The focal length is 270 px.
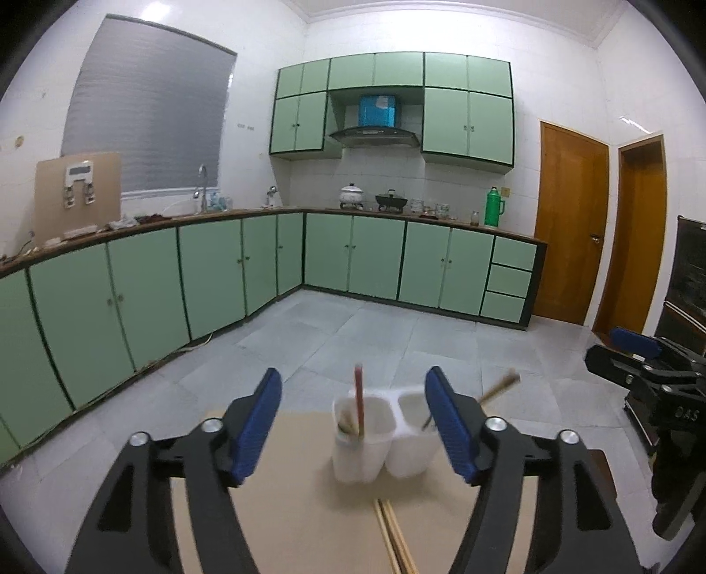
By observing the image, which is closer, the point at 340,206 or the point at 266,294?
the point at 266,294

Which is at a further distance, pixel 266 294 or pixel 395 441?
pixel 266 294

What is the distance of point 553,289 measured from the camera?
7.267ft

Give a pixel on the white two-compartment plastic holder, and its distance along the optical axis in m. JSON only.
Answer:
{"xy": [379, 446], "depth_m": 0.268}

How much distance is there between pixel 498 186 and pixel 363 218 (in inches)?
53.23

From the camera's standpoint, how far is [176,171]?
59.49 inches

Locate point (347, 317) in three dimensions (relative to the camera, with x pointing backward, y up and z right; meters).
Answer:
(-2.067, -0.127, -0.038)

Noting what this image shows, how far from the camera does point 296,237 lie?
2.330 metres

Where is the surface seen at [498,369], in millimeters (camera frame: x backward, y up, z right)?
(-1459, -426, 899)

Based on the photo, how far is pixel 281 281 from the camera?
2224 millimetres

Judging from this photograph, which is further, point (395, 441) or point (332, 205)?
point (332, 205)

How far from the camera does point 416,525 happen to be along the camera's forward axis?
249 mm

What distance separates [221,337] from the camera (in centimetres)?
161.8

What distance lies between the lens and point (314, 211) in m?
2.335

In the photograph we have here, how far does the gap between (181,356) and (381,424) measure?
1481 millimetres

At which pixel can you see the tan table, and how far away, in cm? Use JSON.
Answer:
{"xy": [300, 507], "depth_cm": 27.0}

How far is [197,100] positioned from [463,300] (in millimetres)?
2729

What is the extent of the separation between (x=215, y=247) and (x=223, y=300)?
350 mm

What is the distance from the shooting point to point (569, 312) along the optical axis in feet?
7.216
